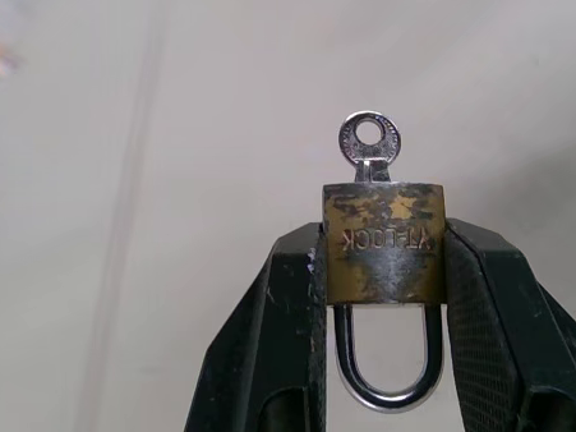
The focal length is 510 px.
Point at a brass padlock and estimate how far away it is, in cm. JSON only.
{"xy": [383, 225], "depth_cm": 9.5}
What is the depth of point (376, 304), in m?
0.09
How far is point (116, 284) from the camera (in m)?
0.21
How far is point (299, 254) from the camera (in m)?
0.08
